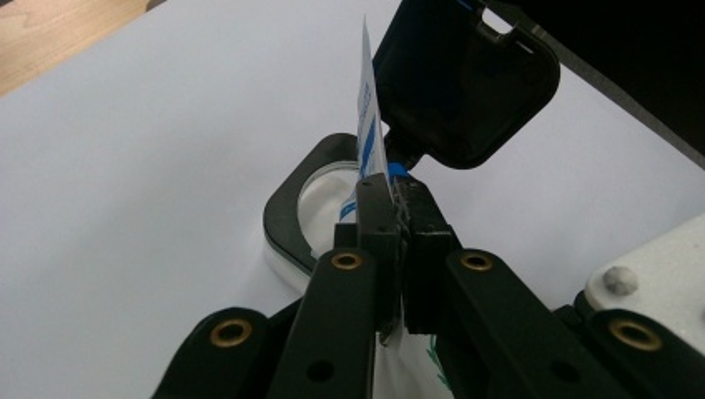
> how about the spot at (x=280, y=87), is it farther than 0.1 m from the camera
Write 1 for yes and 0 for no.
1
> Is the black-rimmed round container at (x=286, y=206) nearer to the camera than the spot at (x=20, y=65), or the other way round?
the black-rimmed round container at (x=286, y=206)
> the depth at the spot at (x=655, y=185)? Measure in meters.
0.346 m
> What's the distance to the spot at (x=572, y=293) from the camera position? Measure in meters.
0.285 m
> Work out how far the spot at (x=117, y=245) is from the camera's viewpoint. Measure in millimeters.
224 mm
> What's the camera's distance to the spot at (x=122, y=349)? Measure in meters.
0.206 m
